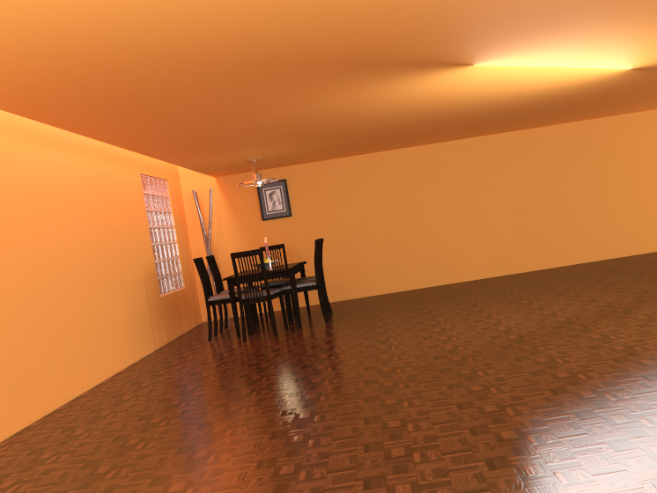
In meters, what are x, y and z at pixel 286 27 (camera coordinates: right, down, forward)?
(-0.17, -0.90, 3.23)

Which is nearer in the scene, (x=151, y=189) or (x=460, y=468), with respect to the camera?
(x=460, y=468)

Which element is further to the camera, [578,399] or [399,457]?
[578,399]

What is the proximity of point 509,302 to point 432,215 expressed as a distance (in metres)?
2.81

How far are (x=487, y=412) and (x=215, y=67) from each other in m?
2.03

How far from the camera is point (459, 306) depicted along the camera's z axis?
7.04 meters

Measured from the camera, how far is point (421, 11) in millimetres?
3261

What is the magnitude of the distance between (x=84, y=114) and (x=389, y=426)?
2.48 metres

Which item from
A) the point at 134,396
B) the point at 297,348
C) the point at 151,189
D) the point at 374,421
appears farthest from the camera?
the point at 151,189

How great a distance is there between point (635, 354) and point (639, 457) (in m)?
1.59

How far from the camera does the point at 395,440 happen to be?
3082 mm

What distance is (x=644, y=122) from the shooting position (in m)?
9.27

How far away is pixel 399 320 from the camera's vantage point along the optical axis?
6.79 meters

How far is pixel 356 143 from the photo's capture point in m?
8.12

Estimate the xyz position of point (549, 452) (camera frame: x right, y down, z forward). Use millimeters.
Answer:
(750, 703, 2616)

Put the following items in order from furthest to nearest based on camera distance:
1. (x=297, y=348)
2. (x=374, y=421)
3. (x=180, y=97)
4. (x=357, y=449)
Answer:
(x=297, y=348) > (x=180, y=97) > (x=374, y=421) > (x=357, y=449)

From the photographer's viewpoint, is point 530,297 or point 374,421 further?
point 530,297

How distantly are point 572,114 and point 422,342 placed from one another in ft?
13.8

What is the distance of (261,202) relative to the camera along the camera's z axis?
374 inches

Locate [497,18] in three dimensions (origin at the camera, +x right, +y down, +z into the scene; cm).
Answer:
(78, -106, 357)

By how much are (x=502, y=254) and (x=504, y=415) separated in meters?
6.41

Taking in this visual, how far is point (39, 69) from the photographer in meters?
3.34

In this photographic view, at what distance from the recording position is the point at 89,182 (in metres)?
6.40
